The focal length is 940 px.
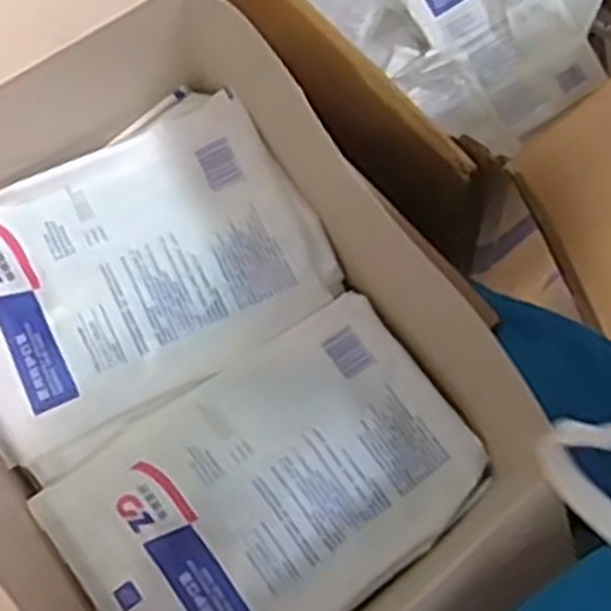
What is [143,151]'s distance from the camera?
0.495 metres

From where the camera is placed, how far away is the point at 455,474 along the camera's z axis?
0.464m

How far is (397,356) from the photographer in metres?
0.484

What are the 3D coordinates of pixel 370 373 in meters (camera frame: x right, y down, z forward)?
(0.034, 0.035, 0.479)

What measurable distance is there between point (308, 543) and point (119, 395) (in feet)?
0.389

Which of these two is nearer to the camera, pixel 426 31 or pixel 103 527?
pixel 103 527

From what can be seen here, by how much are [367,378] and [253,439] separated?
65mm

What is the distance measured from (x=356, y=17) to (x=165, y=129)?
472mm

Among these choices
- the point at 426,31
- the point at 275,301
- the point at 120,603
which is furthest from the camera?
the point at 426,31

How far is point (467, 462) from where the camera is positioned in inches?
18.42

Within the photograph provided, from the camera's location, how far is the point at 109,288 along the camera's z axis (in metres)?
0.480

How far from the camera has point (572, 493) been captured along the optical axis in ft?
0.669

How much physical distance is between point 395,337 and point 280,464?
3.55 inches

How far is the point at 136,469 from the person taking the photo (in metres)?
0.458

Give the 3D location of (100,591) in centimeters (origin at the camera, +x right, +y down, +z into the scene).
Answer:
(-9.3, 13.1, 44.6)

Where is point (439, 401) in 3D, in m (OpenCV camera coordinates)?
(0.069, 0.049, 0.478)

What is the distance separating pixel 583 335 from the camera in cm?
55.8

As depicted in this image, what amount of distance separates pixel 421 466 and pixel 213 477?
0.333ft

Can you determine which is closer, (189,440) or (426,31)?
(189,440)

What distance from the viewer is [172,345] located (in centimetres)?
48.1

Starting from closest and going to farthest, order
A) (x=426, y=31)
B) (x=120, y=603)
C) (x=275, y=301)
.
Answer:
1. (x=120, y=603)
2. (x=275, y=301)
3. (x=426, y=31)

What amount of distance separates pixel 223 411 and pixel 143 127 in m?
0.155
